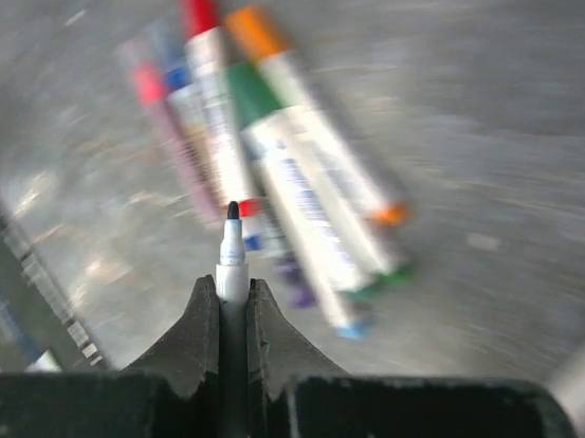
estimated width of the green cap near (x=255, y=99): 17 millimetres
